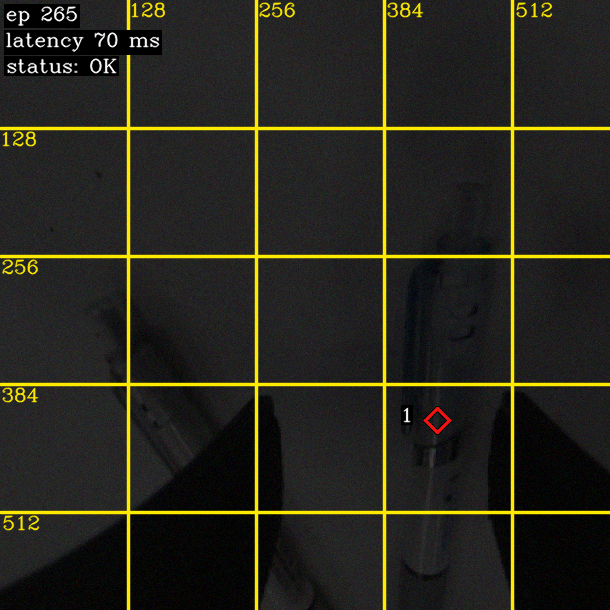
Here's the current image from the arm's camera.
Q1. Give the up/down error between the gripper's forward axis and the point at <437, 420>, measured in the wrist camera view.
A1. 0.011 meters down

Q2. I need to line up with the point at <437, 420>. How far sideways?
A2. 0.012 meters right

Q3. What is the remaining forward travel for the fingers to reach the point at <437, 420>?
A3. 0.012 meters

